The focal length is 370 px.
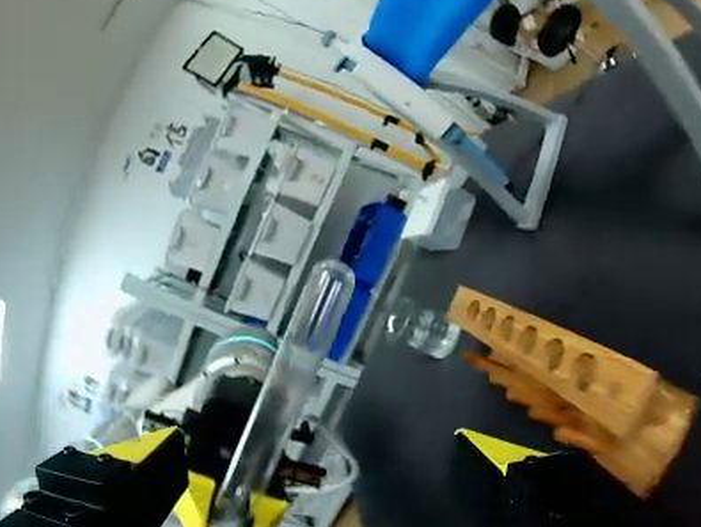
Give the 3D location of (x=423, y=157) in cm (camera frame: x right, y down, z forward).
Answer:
(49.2, -71.9, 242.3)

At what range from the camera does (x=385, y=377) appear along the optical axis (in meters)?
0.669

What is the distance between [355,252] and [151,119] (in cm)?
170.1

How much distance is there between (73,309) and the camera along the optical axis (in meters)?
2.227

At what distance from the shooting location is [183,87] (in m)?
2.241

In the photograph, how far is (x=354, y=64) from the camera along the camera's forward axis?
312 mm

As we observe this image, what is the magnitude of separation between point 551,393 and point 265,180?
2160 mm

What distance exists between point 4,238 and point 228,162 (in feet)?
4.794

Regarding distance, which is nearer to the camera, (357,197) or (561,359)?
(561,359)

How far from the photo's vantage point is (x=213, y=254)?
182.8 cm

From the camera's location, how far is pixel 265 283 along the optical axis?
184.8 centimetres

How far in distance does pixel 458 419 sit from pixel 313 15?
9.228 feet

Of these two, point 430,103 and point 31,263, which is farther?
point 31,263

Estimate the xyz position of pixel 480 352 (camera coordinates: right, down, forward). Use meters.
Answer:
(0.157, 0.103, 0.423)

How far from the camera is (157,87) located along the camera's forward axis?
2.211 m

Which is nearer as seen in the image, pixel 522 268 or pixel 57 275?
pixel 522 268

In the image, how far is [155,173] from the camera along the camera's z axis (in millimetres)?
2257

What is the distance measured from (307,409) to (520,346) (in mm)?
1916

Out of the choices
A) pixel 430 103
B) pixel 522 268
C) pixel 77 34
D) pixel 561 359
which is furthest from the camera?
pixel 77 34

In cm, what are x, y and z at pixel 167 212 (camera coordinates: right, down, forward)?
(-121.1, -36.9, 228.7)

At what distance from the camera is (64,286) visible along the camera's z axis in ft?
7.236

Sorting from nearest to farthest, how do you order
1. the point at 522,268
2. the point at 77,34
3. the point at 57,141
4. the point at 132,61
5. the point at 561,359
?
the point at 561,359, the point at 522,268, the point at 77,34, the point at 57,141, the point at 132,61

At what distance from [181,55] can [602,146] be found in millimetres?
2764
